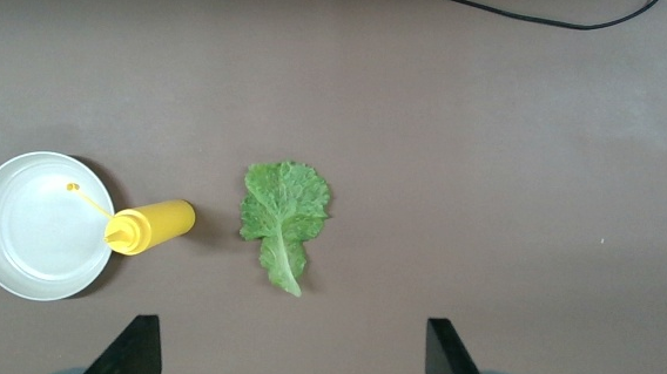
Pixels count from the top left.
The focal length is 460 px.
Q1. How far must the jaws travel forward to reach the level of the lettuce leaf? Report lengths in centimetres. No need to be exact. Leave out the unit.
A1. 41

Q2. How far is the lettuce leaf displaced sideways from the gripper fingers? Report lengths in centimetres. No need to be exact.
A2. left 4

